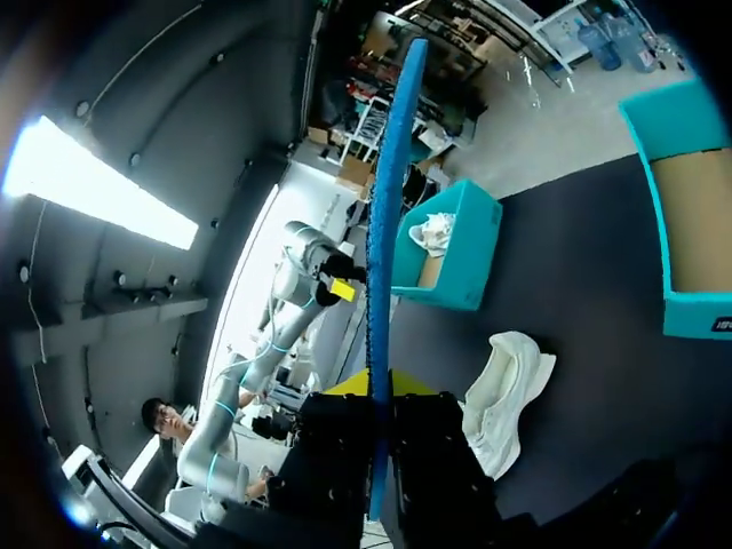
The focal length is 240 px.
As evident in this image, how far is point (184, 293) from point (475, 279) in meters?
4.741

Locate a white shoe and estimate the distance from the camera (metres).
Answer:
[510,395], 0.281 metres

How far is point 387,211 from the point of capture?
7.1cm

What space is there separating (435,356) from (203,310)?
5.099 meters

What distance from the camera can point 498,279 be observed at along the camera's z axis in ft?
1.687

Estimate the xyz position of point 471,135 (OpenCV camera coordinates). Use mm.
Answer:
(1207, -1967, 2641)

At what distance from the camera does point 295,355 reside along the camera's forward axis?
171.53 inches

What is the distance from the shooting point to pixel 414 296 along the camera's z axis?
2.279ft

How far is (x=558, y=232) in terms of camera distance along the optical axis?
382mm

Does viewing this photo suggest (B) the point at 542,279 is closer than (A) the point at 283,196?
Yes

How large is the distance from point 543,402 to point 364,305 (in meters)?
1.205

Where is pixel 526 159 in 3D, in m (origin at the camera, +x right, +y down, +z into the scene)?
(1.220, -1.031, 1.569)

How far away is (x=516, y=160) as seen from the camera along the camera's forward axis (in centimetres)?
169.1

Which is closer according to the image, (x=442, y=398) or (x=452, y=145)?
(x=442, y=398)

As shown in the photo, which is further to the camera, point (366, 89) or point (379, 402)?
point (366, 89)

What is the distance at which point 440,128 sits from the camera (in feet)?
8.850

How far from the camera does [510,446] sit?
278 mm

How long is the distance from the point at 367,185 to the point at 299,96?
8.284 feet
